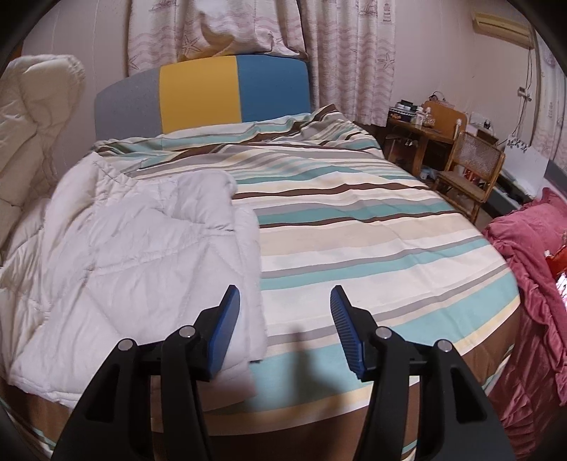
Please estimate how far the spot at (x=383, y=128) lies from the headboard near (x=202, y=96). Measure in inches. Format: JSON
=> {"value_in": 49.8}
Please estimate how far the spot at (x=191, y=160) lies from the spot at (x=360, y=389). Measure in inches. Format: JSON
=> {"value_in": 19.9}
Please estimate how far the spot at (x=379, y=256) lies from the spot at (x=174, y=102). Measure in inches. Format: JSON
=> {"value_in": 41.3}
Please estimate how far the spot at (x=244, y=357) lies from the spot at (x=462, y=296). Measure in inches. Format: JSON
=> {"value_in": 9.6}
